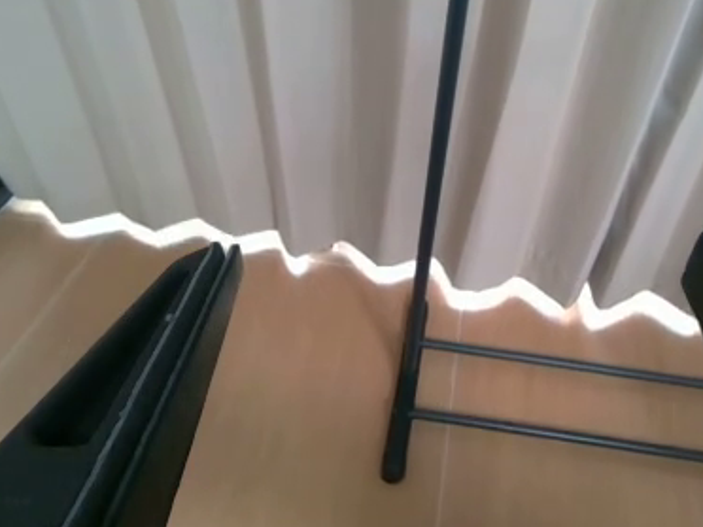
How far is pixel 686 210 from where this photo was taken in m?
1.100

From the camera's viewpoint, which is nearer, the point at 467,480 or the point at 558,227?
the point at 467,480

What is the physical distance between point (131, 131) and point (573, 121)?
832mm

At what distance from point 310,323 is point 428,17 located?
2.034 feet

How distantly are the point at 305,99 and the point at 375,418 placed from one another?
574 mm

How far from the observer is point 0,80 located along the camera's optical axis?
1.217 m

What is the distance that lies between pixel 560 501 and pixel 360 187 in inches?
26.88

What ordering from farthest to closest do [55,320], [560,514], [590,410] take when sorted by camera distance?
1. [55,320]
2. [590,410]
3. [560,514]

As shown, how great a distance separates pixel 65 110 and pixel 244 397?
0.651m

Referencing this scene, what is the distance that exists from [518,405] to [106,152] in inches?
37.46

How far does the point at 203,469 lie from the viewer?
1.024 m

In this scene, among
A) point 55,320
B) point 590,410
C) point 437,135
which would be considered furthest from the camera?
point 55,320

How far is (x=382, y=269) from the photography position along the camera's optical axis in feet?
4.416

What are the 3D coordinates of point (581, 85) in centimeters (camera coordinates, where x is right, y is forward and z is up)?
(37.5, 98.6, 29.0)

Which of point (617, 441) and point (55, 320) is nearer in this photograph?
point (617, 441)

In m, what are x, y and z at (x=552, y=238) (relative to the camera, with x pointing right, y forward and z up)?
(0.396, 1.186, 0.049)

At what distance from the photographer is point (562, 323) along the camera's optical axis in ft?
4.126

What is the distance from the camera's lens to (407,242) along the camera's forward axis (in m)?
1.283

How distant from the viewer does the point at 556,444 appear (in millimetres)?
1044

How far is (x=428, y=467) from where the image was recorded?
101.8 centimetres

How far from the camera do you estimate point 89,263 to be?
1.412m

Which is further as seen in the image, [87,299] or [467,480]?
[87,299]

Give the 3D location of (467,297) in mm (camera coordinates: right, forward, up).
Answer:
(249, 1300, -72)
